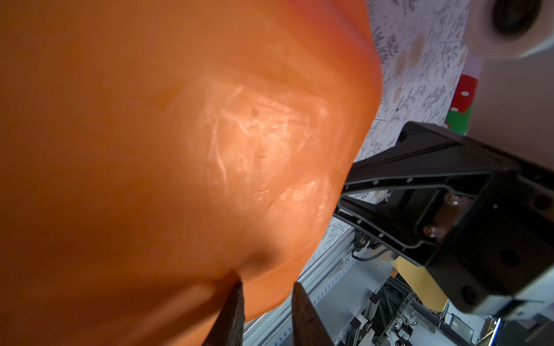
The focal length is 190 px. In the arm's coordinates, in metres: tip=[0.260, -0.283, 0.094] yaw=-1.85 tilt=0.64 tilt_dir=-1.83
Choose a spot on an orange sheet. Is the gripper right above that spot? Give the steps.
Orange sheet: pixel (187, 117)
Spot straight below the gripper: (258, 282)
Error right in the image ~ -0.024 m
Error up in the image ~ 0.080 m
Image right, in the arm's axes = (cos(yaw), sin(yaw)) = (cos(-1.85), sin(-1.85)) = (-0.276, -0.961)
Image up, in the arm's axes = (-sin(yaw), cos(yaw)) = (0.961, -0.276)
Move = error right * image right + error up * image up = -0.024 * (-0.276, -0.961) + 0.080 * (0.961, -0.276) = (0.084, 0.001) m
Goal = tip + move = (0.260, -0.283) + (0.084, 0.001) = (0.344, -0.282) m
Distance to move = sqrt(0.084**2 + 0.001**2) = 0.084 m
Lined up (within 0.02 m)? 0.084 >= 0.02, so no
